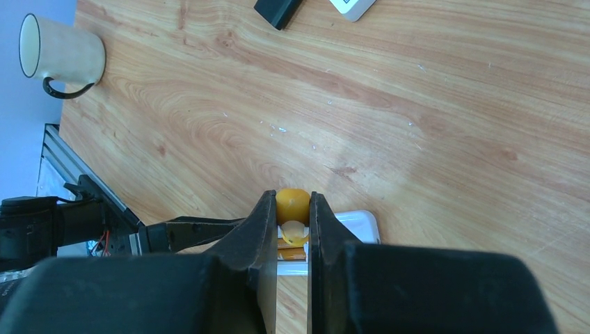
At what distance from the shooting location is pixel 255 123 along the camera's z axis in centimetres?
30.0

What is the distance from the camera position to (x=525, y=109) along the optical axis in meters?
0.178

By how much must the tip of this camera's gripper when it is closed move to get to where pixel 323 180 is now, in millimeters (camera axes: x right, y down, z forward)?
(33, -5, 109)

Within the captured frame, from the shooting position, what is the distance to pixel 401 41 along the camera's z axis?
8.60 inches

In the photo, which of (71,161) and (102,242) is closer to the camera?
(102,242)

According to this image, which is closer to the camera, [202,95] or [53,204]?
[202,95]

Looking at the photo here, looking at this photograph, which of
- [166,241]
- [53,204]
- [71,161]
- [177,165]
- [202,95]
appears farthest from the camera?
[71,161]

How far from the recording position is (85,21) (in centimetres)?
51.4

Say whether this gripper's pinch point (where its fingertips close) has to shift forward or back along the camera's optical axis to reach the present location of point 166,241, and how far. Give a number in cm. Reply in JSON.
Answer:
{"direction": "forward", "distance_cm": 4.3}

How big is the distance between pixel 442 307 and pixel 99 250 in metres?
0.573

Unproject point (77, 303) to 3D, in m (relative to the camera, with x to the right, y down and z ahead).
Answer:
(-0.023, 0.015, 0.032)

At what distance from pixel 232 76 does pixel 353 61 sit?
138mm

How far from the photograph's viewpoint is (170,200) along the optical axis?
0.386m

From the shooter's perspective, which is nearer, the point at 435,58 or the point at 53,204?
the point at 435,58

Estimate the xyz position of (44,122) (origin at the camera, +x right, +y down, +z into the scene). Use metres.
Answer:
(-0.523, -0.091, 0.623)

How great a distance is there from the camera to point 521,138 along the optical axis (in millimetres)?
180

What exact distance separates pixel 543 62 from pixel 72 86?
57.9 centimetres

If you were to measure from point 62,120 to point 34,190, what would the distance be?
20.9cm

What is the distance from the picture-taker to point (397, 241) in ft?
0.736

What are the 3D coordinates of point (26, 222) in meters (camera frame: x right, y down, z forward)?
(-0.325, 0.070, 0.362)

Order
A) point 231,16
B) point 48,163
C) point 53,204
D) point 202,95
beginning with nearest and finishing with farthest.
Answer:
point 231,16
point 202,95
point 53,204
point 48,163

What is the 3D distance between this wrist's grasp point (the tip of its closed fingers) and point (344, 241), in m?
0.066

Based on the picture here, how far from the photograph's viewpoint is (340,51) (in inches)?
9.68

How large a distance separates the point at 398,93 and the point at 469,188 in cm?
8.2

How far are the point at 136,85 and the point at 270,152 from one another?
26.4 centimetres

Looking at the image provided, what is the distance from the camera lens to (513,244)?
0.184 metres

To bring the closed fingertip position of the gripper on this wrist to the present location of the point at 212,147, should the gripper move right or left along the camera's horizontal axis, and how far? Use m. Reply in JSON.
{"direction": "left", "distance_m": 0.084}
